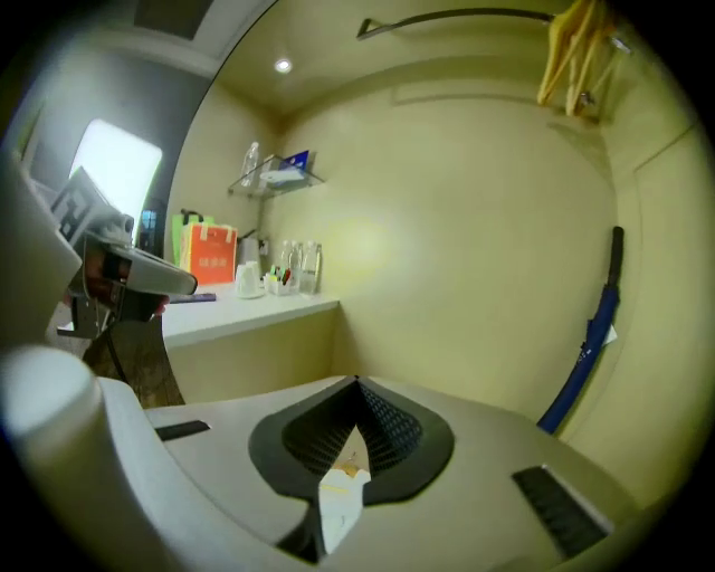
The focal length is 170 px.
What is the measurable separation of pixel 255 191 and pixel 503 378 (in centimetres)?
140.2

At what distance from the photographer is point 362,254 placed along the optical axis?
60.5 centimetres

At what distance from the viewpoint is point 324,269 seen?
0.708 metres

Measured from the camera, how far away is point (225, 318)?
1.127ft

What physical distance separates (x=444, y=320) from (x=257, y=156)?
1129mm

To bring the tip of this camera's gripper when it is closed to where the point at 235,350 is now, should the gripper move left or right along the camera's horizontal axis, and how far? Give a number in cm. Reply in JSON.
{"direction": "left", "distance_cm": 29.9}

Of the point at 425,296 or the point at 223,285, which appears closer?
the point at 425,296

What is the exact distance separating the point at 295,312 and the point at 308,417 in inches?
18.53

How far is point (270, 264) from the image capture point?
929 mm

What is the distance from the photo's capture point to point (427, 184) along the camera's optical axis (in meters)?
0.462

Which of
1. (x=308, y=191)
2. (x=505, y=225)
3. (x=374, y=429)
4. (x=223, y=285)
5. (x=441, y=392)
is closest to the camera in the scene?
(x=374, y=429)

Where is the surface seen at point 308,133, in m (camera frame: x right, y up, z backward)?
(-0.276, 0.846, -0.713)

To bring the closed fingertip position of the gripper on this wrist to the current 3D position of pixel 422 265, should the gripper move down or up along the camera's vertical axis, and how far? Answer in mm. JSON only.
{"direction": "up", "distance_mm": 122}

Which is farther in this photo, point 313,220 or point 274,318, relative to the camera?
point 313,220

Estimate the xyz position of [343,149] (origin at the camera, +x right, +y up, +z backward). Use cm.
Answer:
(-6.8, 60.0, -60.9)

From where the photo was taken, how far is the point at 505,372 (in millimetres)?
380

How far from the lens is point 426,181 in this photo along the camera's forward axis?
462 mm

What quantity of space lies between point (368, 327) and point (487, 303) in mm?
405

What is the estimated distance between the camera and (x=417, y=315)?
1.704 feet

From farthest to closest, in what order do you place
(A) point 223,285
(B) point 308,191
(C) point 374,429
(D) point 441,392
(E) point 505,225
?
(B) point 308,191 → (A) point 223,285 → (D) point 441,392 → (E) point 505,225 → (C) point 374,429

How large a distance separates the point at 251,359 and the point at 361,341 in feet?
1.276

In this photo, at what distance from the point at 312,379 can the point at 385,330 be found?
37.6cm

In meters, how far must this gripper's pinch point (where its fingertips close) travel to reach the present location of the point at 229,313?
0.431

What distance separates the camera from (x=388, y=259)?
21.89 inches

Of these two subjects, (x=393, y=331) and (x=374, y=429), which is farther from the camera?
(x=393, y=331)

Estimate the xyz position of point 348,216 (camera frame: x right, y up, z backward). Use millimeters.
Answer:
(-44, 278, -624)

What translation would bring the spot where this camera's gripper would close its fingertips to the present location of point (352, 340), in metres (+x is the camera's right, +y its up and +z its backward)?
(-0.021, -0.159, -0.555)
